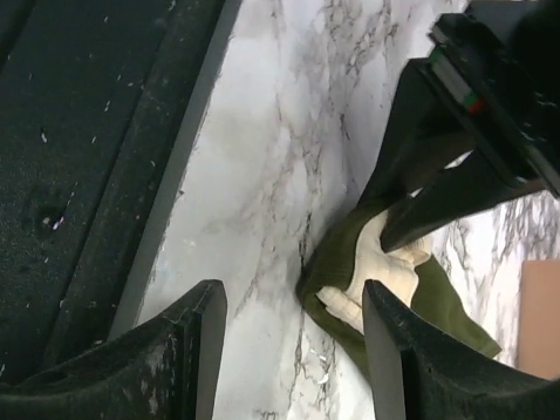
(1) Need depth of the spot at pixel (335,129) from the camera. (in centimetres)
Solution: Around 23.8 centimetres.
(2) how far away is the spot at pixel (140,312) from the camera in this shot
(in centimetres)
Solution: 15.7 centimetres.
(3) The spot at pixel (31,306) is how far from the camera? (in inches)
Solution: I'd estimate 5.4 inches.
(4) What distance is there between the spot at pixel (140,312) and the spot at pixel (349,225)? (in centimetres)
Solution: Around 10.0 centimetres.
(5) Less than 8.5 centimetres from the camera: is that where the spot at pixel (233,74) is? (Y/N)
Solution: N.
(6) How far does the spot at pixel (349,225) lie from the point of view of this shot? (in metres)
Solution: The spot at pixel (349,225) sits about 0.211 metres away.
